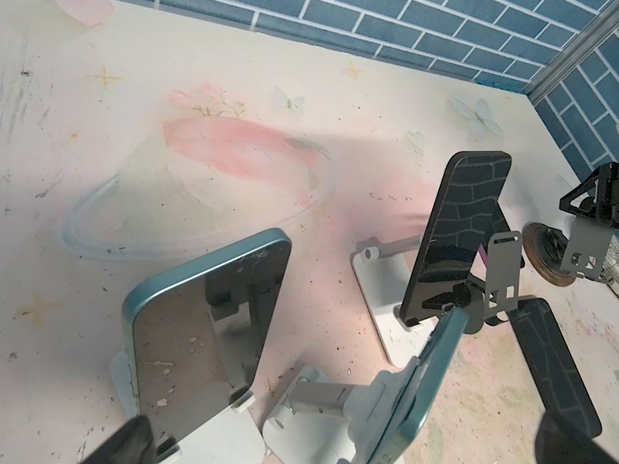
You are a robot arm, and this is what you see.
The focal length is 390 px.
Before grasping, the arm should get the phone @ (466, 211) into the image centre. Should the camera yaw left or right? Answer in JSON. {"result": "right"}
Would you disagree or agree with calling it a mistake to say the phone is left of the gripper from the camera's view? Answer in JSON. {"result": "agree"}
